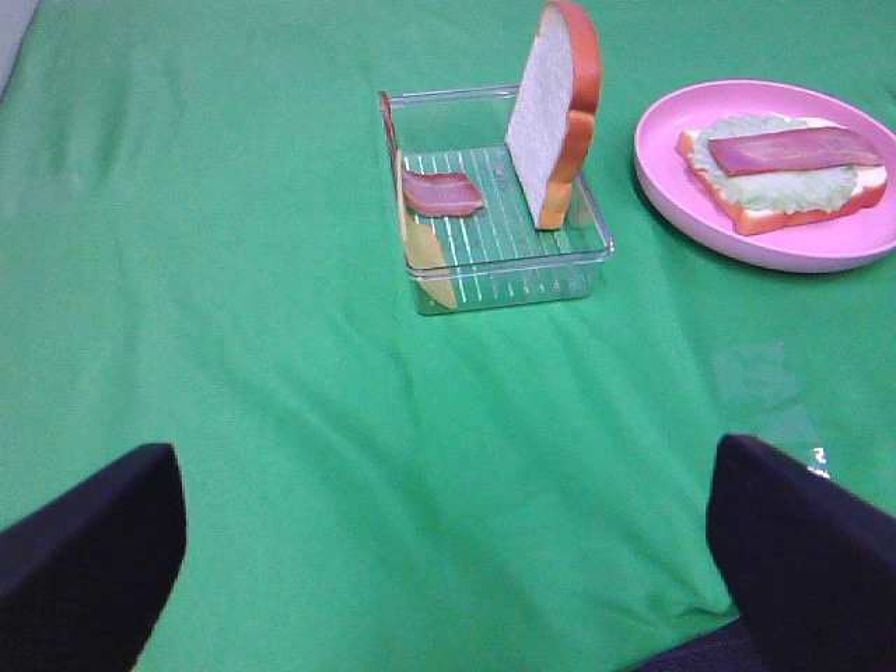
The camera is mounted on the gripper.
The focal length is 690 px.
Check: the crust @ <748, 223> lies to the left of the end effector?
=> nope
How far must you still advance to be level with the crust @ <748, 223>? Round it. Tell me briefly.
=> 15 in along the approach axis.
